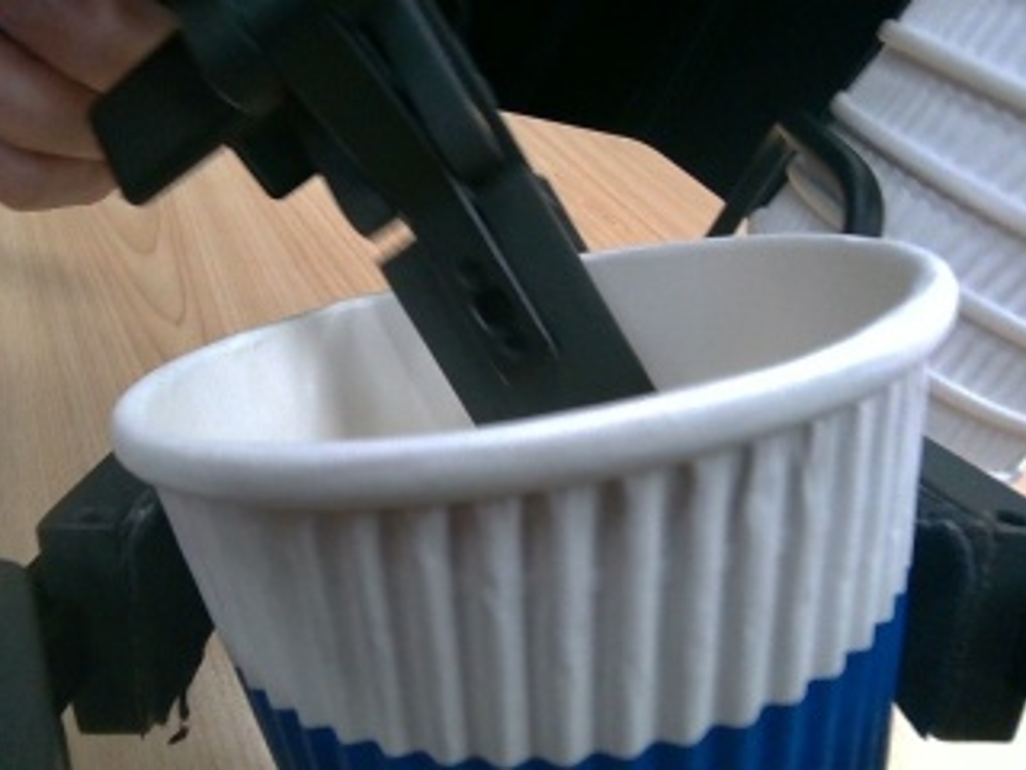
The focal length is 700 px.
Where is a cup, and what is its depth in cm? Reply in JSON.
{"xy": [540, 591], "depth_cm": 4.8}
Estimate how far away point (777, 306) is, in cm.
9.1
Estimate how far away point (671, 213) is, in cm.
51.5
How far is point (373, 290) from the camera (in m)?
0.281
